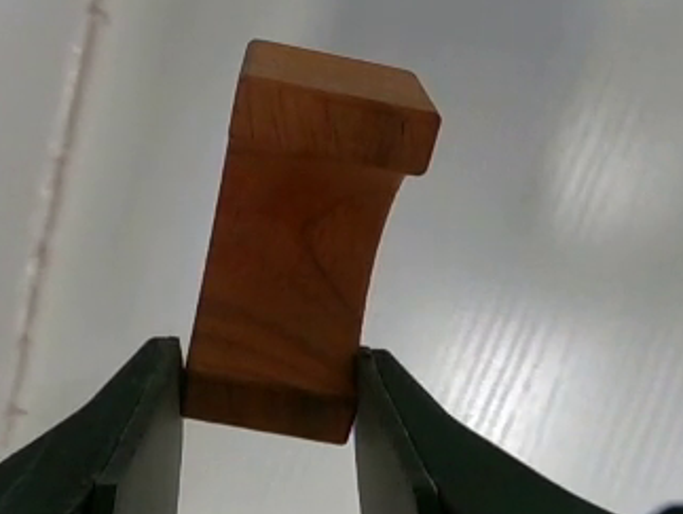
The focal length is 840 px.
Operator: Could you estimate how far the spot at pixel (352, 30) is from the camera?
Robot: Approx. 0.279 meters.
Operator: how far away is the reddish-brown block at (297, 257) from the camera in this shot
Robot: Approx. 0.141 meters.
Operator: What is the distance between the camera and the spot at pixel (426, 227)?
Robot: Approx. 0.286 meters.
Operator: I'd like to know the distance between the spot at pixel (182, 185) and the reddish-brown block at (297, 257).
Robot: Approx. 0.170 meters.
Operator: Okay, the spot at pixel (368, 400) versus the spot at pixel (502, 356): which one's closer to the camera?
Robot: The spot at pixel (368, 400).
Operator: What's the z-distance of the spot at pixel (557, 248) from the camera?
Robot: Approx. 0.279 meters.
